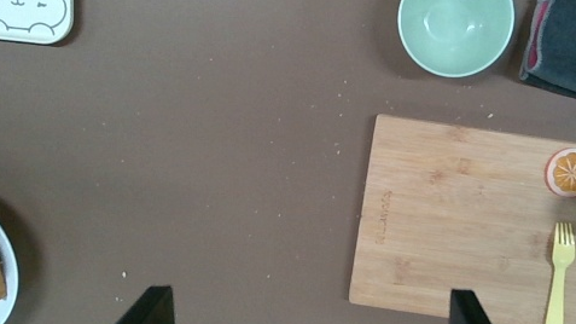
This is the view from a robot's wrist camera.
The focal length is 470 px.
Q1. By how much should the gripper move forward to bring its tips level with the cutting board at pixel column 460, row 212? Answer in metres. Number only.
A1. 0.380

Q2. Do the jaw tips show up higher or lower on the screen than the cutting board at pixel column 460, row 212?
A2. lower

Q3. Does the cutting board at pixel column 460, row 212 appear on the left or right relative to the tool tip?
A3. right

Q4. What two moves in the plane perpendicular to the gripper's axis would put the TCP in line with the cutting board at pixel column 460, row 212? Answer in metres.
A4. right 0.149; down 0.082

